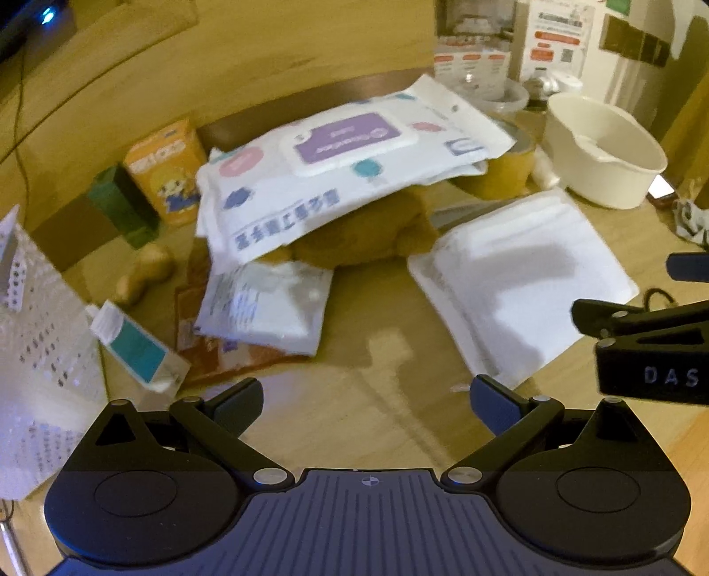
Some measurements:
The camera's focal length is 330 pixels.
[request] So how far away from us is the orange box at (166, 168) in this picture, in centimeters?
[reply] About 28.4 cm from the camera.
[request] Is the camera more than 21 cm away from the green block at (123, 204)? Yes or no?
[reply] yes
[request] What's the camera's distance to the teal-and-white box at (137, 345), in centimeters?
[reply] It's about 23.0 cm away.
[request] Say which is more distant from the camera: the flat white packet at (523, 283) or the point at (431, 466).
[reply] The flat white packet at (523, 283) is deeper.
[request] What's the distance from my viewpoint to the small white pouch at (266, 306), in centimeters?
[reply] Looks like 26.1 cm.
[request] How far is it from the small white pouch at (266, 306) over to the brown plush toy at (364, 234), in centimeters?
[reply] Just about 9.7 cm.
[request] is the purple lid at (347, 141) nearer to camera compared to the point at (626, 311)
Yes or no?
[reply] no
